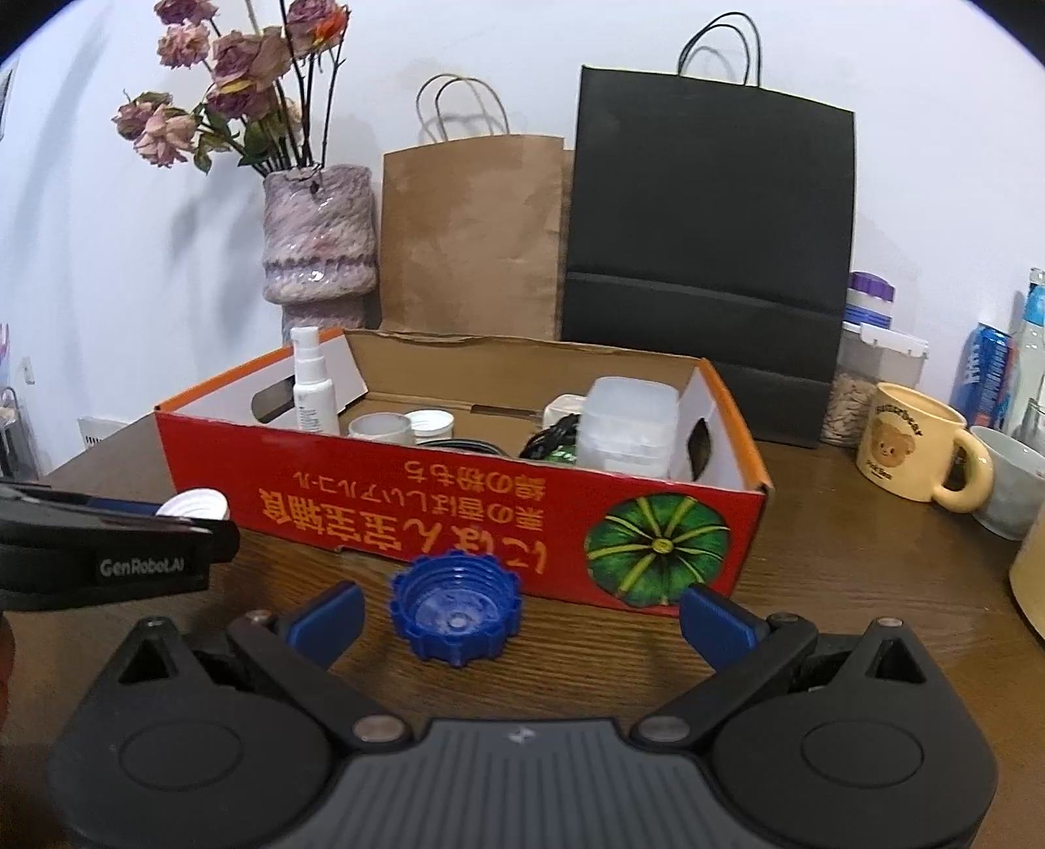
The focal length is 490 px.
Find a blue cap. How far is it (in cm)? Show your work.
Pixel: (455, 605)
Edge pixels: (390, 601), (520, 617)
Size in pixels = sqrt((520 - 390)**2 + (617 - 601)**2) = 131 px
Real size ~ 5.3 cm
Distance from the camera = focal length * real size / size in pixels = 490 * 5.3 / 131 = 19.8 cm
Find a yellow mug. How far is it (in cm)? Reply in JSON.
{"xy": [912, 434], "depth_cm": 30.2}
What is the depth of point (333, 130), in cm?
47.0
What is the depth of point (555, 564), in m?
0.209
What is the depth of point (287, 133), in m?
0.378
